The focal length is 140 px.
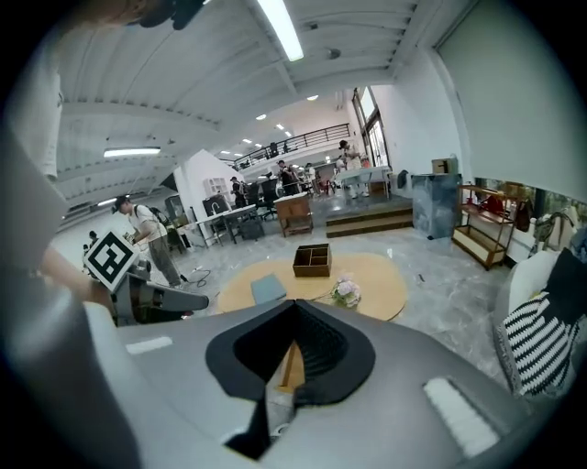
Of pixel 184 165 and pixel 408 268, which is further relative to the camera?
pixel 184 165

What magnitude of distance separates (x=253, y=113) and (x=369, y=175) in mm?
2895

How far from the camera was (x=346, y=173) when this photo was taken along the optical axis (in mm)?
2883

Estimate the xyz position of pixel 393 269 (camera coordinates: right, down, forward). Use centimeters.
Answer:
(47.2, 18.1, 57.4)

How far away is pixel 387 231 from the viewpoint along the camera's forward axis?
1888 millimetres

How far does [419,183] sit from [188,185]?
5.29 m

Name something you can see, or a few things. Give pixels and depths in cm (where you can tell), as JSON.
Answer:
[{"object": "table", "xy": [381, 284], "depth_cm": 52.2}, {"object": "drawer", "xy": [292, 365]}]

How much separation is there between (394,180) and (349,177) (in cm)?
106.3

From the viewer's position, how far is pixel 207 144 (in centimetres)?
287.8

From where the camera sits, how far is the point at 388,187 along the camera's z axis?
3.05m

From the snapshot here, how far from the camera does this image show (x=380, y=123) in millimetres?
3088

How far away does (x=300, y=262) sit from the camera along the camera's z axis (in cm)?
79.5

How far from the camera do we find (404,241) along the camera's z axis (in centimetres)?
150.6

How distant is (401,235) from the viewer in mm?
1642

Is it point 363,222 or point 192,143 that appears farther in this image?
point 192,143

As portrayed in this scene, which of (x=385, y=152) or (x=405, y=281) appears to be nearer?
(x=405, y=281)

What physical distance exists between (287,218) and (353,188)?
215.0 centimetres

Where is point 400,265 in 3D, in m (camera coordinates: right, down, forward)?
(1.043, 0.327, 1.159)
